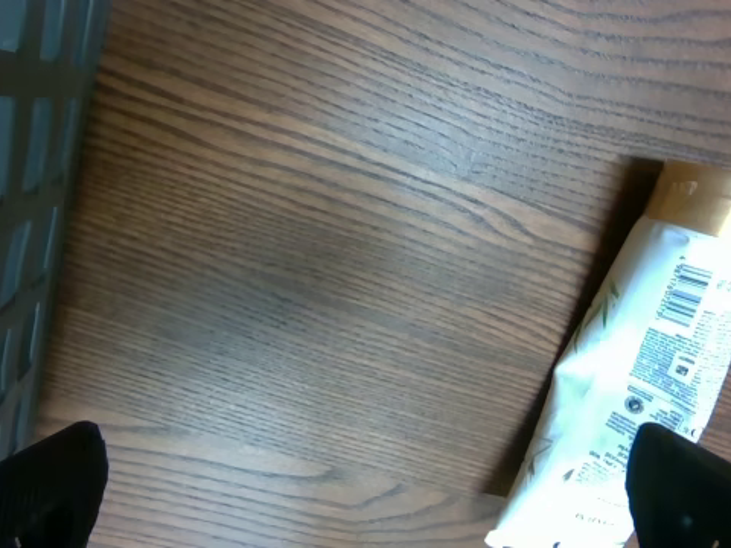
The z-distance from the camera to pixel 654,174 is 237 millimeters.
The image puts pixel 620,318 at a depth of 231 millimeters.
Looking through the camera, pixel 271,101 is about 211 millimeters away.
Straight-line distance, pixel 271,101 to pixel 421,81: 65 millimeters.
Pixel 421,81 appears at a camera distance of 215 millimeters.
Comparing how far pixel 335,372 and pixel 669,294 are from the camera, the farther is pixel 335,372.
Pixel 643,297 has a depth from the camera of 223 millimeters.
